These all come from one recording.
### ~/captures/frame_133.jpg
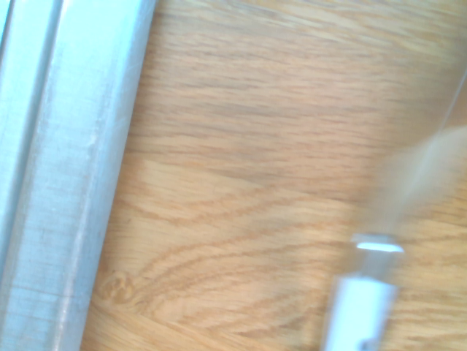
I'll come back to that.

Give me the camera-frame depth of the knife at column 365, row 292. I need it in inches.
About 5.5 inches.
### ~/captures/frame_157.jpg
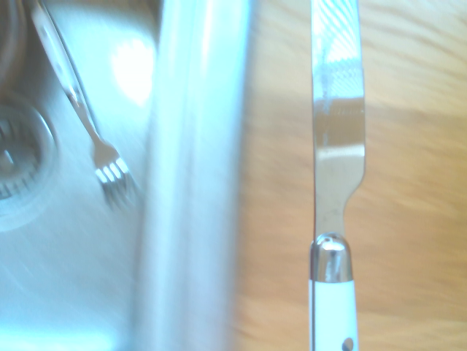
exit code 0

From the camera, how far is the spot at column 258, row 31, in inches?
About 8.4 inches.
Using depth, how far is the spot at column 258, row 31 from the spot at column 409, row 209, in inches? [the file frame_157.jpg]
About 4.4 inches.
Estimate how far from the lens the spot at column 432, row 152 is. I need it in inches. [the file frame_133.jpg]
About 5.5 inches.
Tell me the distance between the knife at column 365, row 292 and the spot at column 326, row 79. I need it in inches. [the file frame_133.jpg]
About 2.6 inches.
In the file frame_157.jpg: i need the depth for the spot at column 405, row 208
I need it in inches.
About 8.3 inches.
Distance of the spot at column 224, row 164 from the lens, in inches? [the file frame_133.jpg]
About 5.4 inches.
